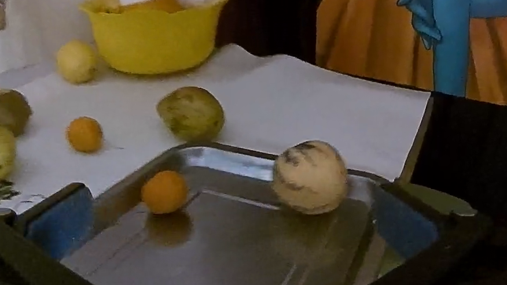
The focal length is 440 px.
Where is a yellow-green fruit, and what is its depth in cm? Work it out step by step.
Position in the image: (193, 116)
Edges: (175, 90), (211, 139)
Size in pixels = √((211 - 175)² + (139 - 90)²) = 61 px
Real size ≈ 5.7 cm
Distance = focal length · real size / size in pixels = 440 · 5.7 / 61 = 41.1 cm
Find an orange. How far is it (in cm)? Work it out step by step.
Position in the image: (164, 194)
Edges: (147, 207), (184, 178)
Size in pixels = √((184 - 147)² + (207 - 178)²) = 47 px
Real size ≈ 3.4 cm
Distance = focal length · real size / size in pixels = 440 · 3.4 / 47 = 31.8 cm
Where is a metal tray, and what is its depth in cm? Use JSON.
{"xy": [235, 246], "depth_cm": 27.6}
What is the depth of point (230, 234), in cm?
28.9
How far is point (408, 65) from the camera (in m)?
0.758
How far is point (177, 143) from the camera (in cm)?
41.5
